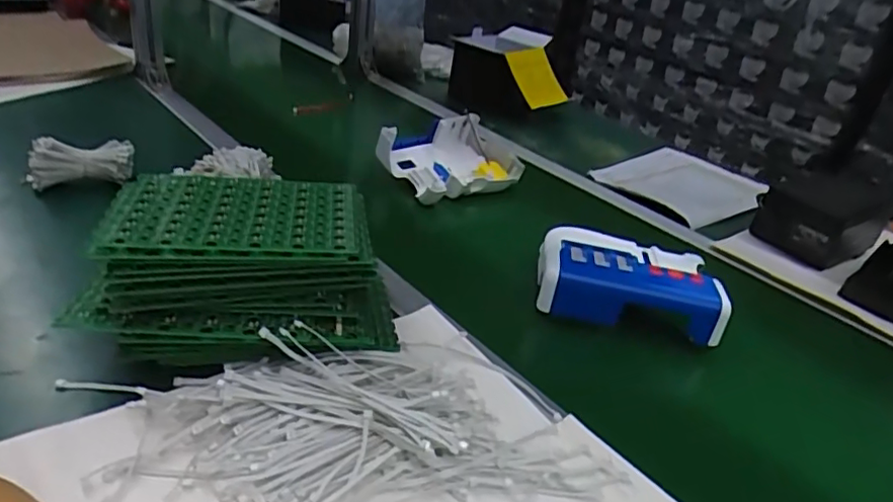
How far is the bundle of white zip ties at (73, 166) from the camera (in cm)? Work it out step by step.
Edges: (27, 162), (133, 166)
True span ≈ 13.2 cm
Span in pixels = sqrt((133 - 27)^2 + (166 - 162)^2) = 106 px
Focal length ≈ 600 px
Distance from the camera = focal length * true span / span in pixels = 600 * 13.2 / 106 = 74.7 cm
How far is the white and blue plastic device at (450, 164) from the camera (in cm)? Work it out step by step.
Edges: (375, 147), (524, 168)
True span ≈ 22.9 cm
Span in pixels = sqrt((524 - 375)^2 + (168 - 147)^2) = 150 px
Distance from the camera = focal length * true span / span in pixels = 600 * 22.9 / 150 = 91.6 cm
